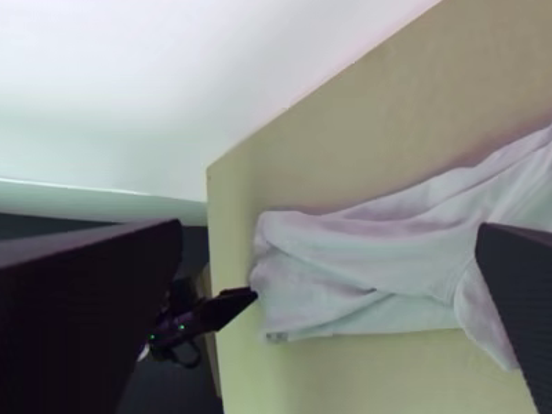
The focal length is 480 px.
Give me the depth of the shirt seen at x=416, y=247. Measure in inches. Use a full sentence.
Seen from the camera, the shirt seen at x=416, y=247 lies at a depth of 17.3 inches.
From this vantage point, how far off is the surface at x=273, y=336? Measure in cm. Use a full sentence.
The surface at x=273, y=336 is at a depth of 71.6 centimetres.
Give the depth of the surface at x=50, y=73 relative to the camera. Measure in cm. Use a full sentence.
The range from the camera to the surface at x=50, y=73 is 61.9 centimetres.
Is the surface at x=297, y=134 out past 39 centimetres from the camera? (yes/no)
yes
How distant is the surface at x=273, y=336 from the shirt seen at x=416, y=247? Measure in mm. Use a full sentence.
The 3D distance between the shirt seen at x=416, y=247 and the surface at x=273, y=336 comes to 348 millimetres.
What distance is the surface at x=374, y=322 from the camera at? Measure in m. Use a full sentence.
The camera is separated from the surface at x=374, y=322 by 0.527 metres.
